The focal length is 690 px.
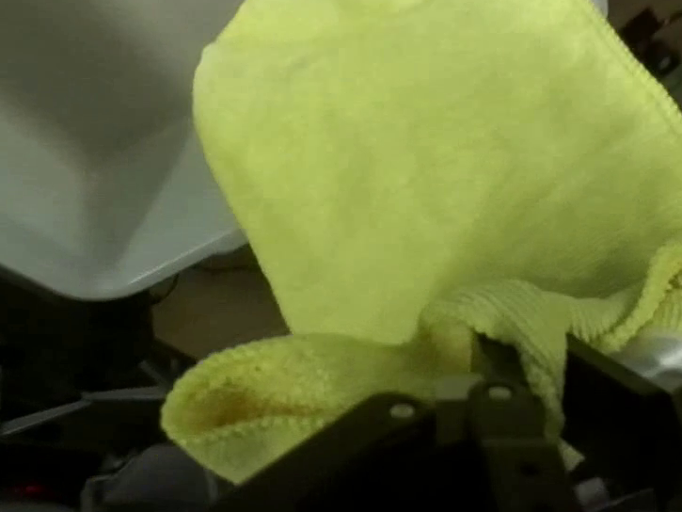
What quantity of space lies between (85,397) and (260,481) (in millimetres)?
2853

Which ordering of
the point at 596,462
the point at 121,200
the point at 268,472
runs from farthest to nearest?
1. the point at 121,200
2. the point at 596,462
3. the point at 268,472

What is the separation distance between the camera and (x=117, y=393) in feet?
8.896

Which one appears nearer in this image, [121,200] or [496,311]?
[496,311]

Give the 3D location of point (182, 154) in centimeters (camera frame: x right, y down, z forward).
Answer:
(-10.5, -6.7, 47.4)

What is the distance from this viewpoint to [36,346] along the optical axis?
2455mm

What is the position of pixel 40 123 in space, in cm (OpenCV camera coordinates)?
(-18.7, -8.3, 45.5)

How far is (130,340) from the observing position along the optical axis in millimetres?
898

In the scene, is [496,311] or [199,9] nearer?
[496,311]

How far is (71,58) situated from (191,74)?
0.070 m

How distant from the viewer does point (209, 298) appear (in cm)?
114.1

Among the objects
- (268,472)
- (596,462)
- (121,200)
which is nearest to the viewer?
(268,472)

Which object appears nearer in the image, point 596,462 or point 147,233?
point 596,462

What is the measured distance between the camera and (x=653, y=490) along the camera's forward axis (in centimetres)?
9.4

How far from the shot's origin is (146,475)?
232.3cm

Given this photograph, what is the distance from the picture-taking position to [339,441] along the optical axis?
0.110m

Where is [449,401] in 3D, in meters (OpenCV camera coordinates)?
(0.021, 0.028, 0.129)

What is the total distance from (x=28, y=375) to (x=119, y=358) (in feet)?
6.232

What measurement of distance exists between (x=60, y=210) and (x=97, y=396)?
8.040ft

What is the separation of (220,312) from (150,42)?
78.7cm

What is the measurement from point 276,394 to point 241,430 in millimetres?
10

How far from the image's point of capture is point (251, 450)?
0.149m

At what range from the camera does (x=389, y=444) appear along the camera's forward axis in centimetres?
11.0
